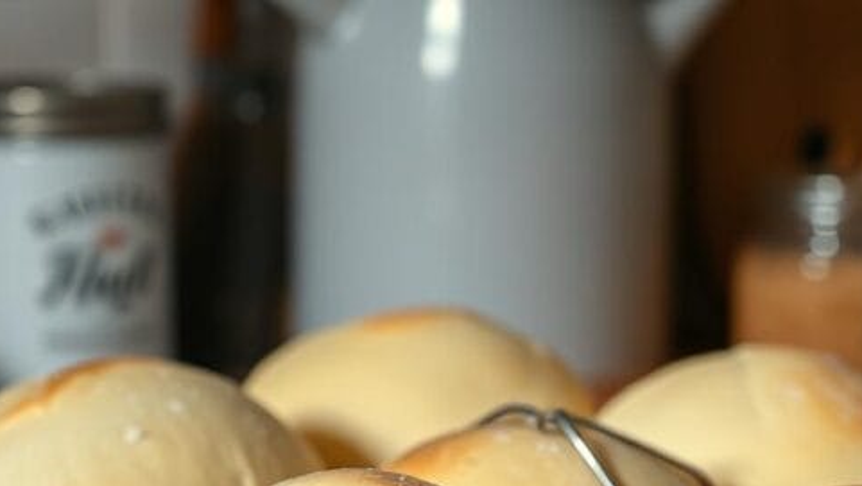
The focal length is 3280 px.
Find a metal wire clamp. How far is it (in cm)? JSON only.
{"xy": [604, 474], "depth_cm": 81.1}
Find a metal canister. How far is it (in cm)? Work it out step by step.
Pixel: (56, 225)
Edge pixels: (42, 372), (74, 78)
Span in pixels = √((74 - 42)² + (372 - 78)²) = 296 px
True span ≈ 10.9 cm
Distance from the camera = focal length × true span / span in pixels = 3280 × 10.9 / 296 = 120.8 cm
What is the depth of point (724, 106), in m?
1.343
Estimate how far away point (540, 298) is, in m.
1.241
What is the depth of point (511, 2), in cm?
121.6
